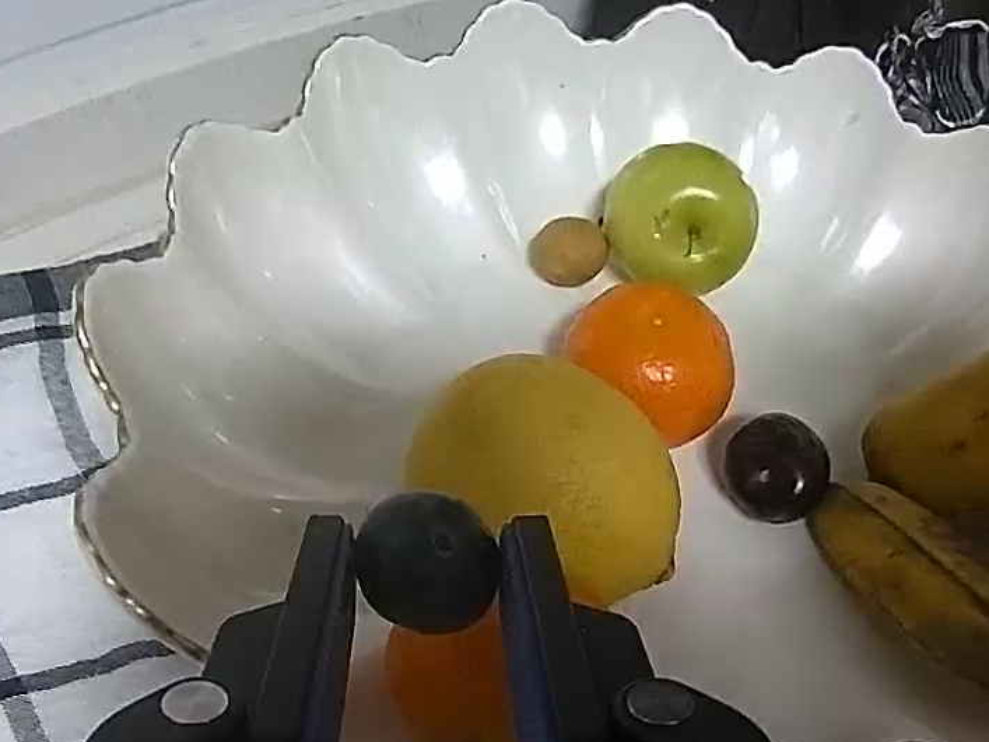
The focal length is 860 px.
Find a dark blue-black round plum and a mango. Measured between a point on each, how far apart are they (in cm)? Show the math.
Dark blue-black round plum: at (427, 563), depth ~ 11.4 cm
Mango: at (988, 427), depth ~ 18.4 cm
Difference in the image plane ~ 14.3 cm
Depth difference = 18.4 - 11.4 = 7.0 cm
Total distance = sqrt(difference in the image plane**2 + depth difference**2) = sqrt(14.3**2 + 7.0**2) = 15.9 cm
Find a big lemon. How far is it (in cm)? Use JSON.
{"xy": [544, 476], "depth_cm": 16.6}
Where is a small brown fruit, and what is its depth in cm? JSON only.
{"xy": [567, 252], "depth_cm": 26.5}
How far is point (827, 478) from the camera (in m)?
0.202
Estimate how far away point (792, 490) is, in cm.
19.9
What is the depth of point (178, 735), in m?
0.072
